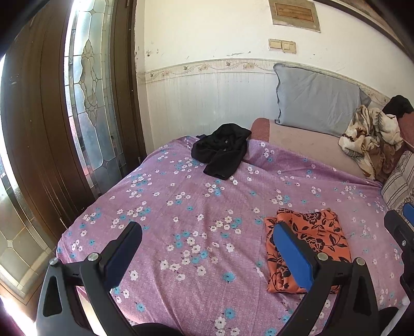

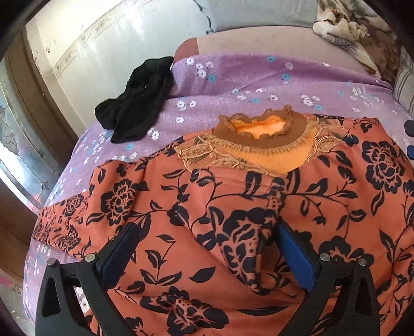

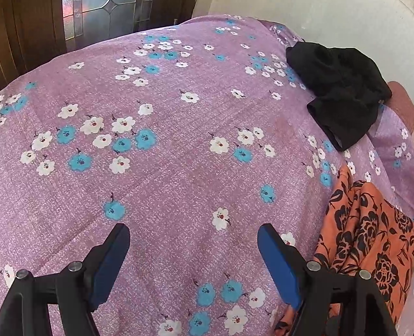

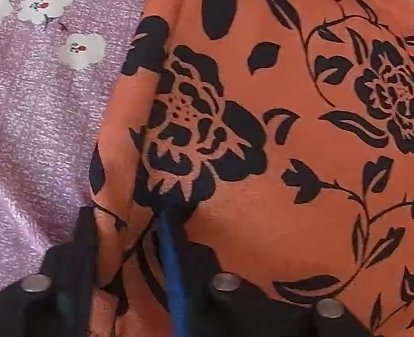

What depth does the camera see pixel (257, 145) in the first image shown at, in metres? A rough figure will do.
0.72
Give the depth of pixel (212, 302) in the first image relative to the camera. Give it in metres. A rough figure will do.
0.25
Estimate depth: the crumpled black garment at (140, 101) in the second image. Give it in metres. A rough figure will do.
0.37
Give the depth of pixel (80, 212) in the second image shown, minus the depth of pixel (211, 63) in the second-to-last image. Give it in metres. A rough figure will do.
-0.09
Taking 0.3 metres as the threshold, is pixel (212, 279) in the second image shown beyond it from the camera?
No.
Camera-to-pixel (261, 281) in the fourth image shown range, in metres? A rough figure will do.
0.13
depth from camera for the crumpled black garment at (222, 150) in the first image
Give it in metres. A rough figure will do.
0.73
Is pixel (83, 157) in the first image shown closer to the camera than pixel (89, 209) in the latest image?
No.
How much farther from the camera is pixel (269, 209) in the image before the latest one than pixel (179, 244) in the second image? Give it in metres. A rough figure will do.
0.06
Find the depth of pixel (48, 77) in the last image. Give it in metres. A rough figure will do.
0.13
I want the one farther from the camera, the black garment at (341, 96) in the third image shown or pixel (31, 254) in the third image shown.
black garment at (341, 96) in the third image shown
